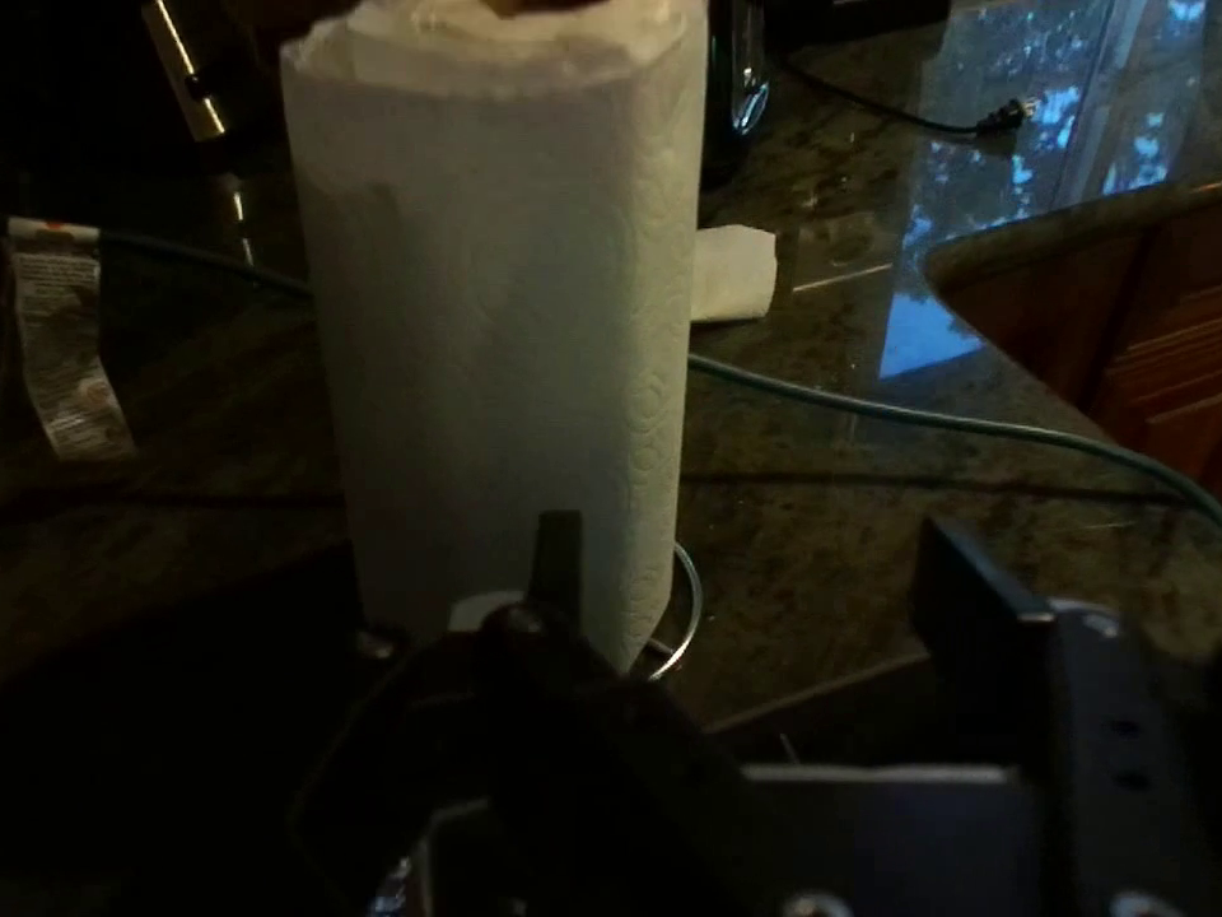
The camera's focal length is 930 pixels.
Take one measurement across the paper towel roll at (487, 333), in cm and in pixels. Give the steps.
Physical size ≈ 12.8 cm
Opposite edges: (321, 333), (686, 333)
Size in pixels = 686 - 321 = 365 px
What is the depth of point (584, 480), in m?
0.344
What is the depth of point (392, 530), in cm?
37.4
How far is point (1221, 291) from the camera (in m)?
0.862
